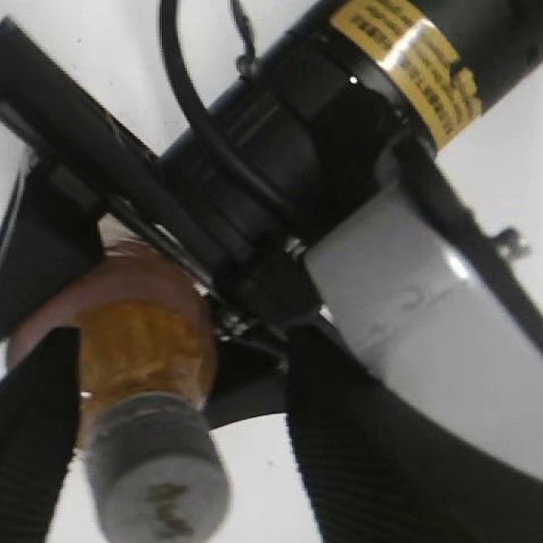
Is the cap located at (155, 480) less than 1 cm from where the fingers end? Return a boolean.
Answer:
False
